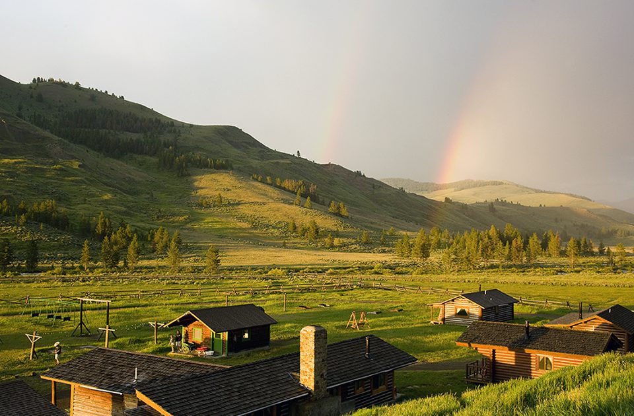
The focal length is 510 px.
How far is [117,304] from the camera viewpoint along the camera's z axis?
56.8 meters

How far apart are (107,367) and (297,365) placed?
29.1ft

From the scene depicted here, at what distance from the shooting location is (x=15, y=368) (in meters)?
30.9

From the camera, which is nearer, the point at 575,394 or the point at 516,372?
the point at 575,394

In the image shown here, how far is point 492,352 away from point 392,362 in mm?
7931

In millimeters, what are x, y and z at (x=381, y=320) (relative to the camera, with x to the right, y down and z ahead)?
(6099, 10666, 48125)

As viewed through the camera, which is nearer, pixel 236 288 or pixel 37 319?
pixel 37 319

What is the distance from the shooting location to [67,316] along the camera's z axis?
47812 mm

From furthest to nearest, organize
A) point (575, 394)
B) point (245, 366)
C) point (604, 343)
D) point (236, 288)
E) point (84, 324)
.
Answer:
point (236, 288), point (84, 324), point (604, 343), point (245, 366), point (575, 394)

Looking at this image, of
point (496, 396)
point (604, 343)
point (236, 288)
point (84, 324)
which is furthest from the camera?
point (236, 288)

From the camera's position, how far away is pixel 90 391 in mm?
22203

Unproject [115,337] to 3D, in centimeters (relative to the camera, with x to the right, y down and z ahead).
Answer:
(-1568, 1007, 3962)

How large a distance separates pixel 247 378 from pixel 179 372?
4077 mm

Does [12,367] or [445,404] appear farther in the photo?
[12,367]

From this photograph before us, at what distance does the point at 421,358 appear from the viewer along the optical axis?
33969 mm

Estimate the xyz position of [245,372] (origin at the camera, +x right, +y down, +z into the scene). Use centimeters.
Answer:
(-272, 624, 1931)

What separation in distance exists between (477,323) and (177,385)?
20.4 metres

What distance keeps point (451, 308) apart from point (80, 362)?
35.3 metres

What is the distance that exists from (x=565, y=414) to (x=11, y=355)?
36.1 meters

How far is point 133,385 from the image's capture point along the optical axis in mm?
20844

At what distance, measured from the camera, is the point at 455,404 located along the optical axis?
12.4m

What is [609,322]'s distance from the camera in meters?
32.1

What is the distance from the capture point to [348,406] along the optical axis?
21.2 m
